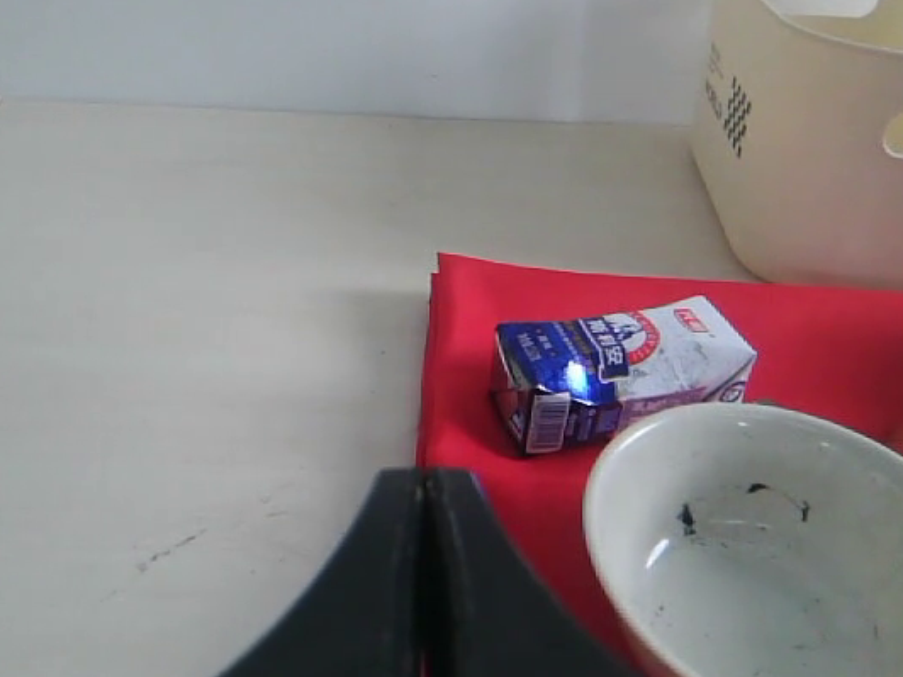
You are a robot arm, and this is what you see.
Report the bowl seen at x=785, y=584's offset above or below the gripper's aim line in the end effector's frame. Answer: Down: 12.8cm
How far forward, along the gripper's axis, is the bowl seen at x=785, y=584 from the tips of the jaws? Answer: 14.9cm
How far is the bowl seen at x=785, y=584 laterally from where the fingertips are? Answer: Right: 12.9cm
